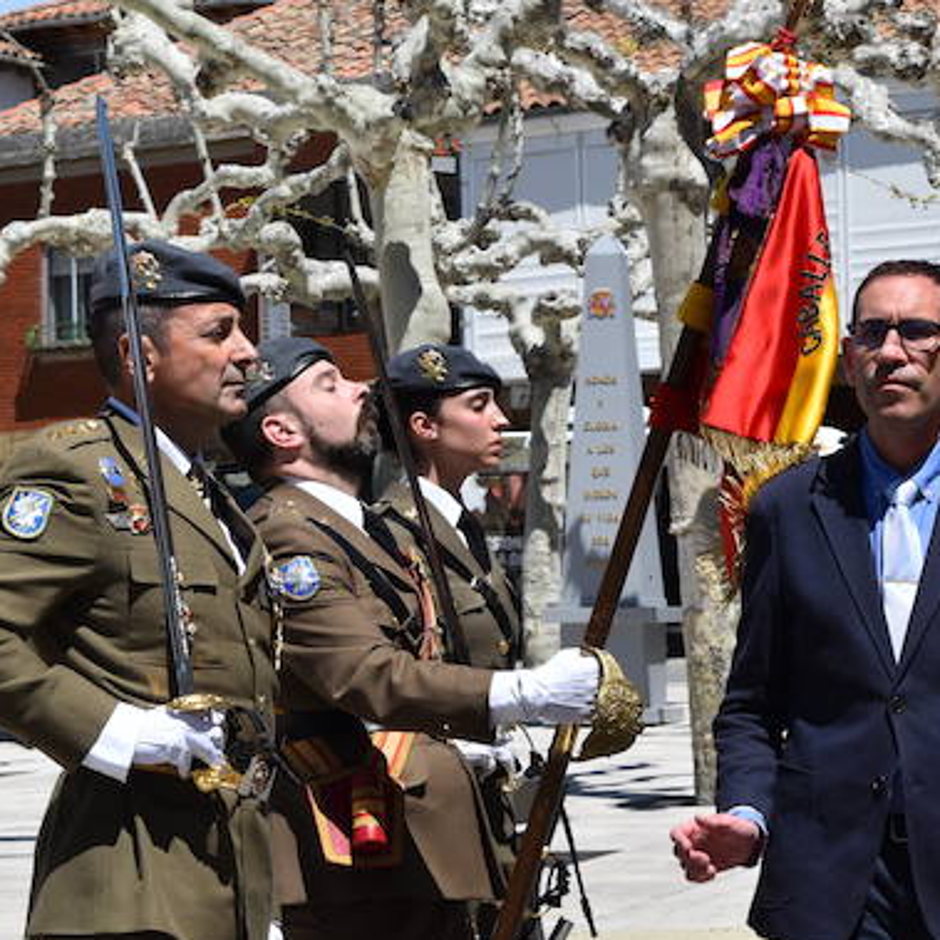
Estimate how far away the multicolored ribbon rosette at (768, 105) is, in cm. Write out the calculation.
Endpoints: (703, 113), (851, 113)
True size ≈ 23.9 cm
Size in the image = 851 - 703 = 148 px
Focal length ≈ 3370 px
Distance = focal length · true size / size in the image = 3370 · 23.9 / 148 = 544.2 cm
